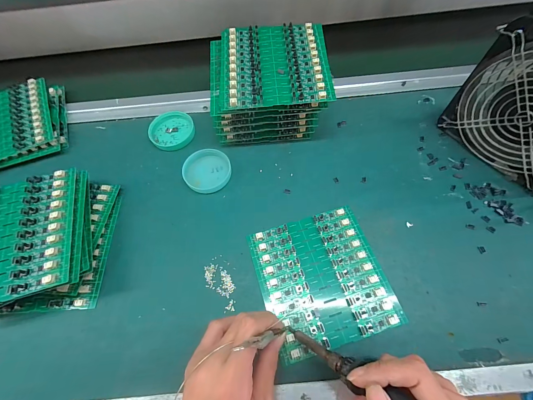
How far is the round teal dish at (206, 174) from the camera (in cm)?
35.0
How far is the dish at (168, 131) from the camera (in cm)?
38.4
